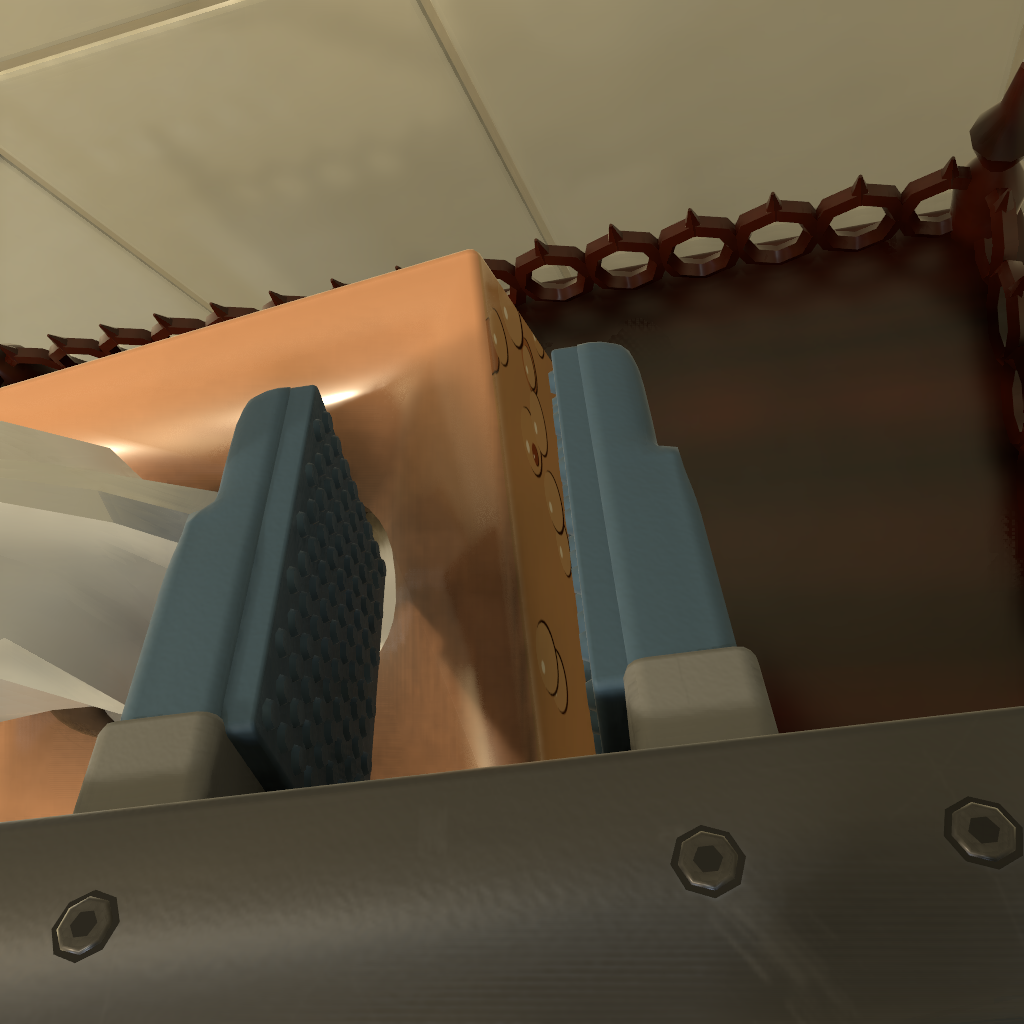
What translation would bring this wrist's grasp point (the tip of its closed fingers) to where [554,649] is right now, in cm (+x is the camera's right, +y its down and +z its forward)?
(1.5, 3.0, 2.6)

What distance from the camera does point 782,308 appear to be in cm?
26.5

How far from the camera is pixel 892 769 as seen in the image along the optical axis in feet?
0.21

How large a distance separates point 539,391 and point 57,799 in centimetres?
11.7

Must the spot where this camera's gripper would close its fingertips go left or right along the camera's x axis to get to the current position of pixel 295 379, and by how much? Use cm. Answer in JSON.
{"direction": "left", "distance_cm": 3.2}

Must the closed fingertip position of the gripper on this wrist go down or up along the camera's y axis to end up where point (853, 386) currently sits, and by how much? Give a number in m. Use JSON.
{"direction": "up", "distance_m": 0.029}

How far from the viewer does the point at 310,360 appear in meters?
0.17

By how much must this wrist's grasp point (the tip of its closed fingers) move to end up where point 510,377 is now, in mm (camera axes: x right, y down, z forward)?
(7, -19, 35)

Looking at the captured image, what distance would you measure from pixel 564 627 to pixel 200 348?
0.289 ft

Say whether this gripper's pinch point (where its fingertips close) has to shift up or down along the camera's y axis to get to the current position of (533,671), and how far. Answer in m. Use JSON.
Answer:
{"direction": "down", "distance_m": 0.031}

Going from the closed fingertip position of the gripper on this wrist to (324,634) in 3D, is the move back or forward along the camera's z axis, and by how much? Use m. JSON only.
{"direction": "back", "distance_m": 0.024}

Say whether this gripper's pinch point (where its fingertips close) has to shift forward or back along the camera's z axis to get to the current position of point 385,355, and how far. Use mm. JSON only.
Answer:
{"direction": "forward", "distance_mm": 31}

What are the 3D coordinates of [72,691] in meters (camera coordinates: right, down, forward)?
(-0.059, 0.024, 0.121)

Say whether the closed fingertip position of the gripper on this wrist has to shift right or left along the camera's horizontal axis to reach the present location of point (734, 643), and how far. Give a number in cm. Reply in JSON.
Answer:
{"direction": "right", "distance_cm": 2.7}

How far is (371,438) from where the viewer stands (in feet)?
0.52

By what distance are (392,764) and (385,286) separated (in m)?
0.08

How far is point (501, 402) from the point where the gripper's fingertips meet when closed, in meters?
0.03

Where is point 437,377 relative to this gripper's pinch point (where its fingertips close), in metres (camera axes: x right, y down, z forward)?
(-0.005, -0.017, 0.026)

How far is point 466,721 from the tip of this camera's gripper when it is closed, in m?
0.04

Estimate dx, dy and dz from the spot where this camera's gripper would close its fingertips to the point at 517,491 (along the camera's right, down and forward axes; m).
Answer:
(0.008, 0.002, 0.024)
